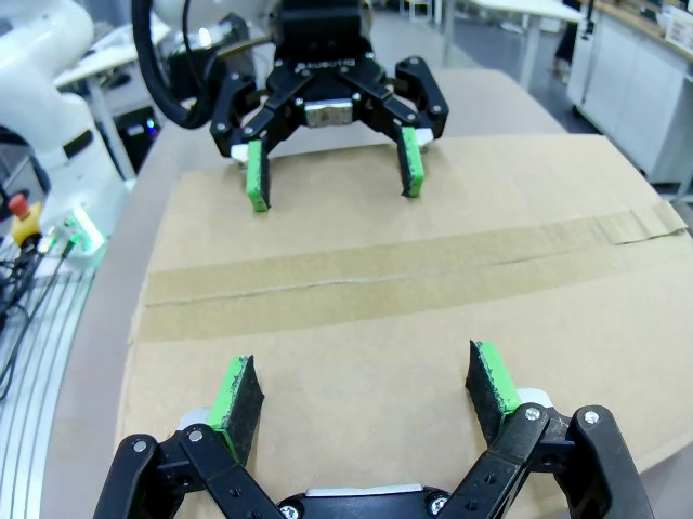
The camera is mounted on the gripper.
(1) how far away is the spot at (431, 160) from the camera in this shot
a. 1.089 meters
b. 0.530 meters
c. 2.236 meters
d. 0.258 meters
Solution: d
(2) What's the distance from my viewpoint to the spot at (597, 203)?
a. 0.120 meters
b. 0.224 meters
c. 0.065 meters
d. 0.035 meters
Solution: b
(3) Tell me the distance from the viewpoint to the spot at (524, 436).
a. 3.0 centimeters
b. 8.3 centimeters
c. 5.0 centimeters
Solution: b
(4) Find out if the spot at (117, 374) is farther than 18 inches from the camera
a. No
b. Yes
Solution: a
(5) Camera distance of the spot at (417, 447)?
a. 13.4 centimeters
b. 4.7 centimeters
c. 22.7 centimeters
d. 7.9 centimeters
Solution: a
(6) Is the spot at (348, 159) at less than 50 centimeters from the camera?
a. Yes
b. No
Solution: a
